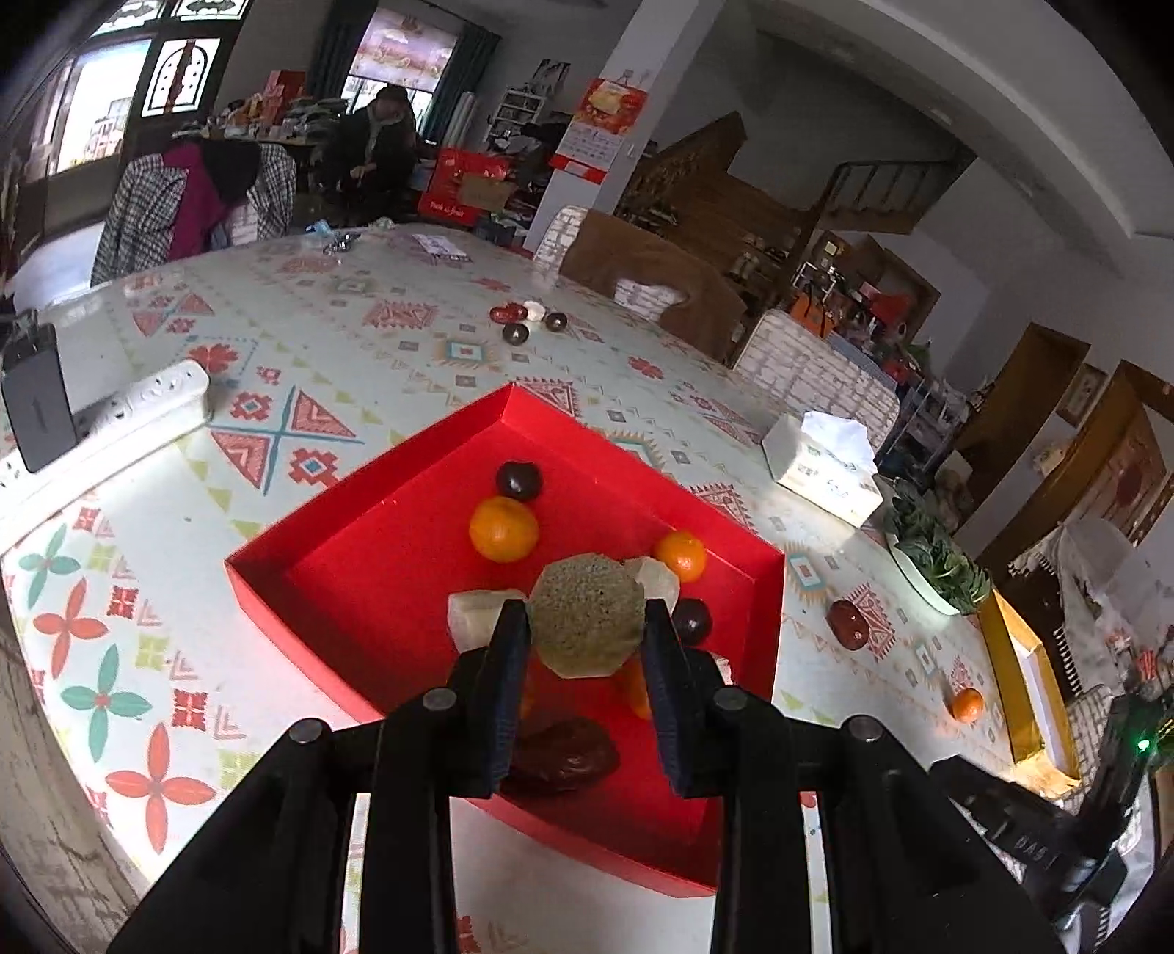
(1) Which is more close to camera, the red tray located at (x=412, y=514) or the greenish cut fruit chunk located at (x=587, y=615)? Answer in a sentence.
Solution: In the comparison between the red tray located at (x=412, y=514) and the greenish cut fruit chunk located at (x=587, y=615), the closer to the camera is the greenish cut fruit chunk.
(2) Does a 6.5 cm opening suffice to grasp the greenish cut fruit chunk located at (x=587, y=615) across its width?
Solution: yes
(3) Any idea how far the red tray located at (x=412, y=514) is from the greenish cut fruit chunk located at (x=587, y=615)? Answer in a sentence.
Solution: A straight line from the red tray located at (x=412, y=514) to the greenish cut fruit chunk located at (x=587, y=615) would be 16.0 cm long.
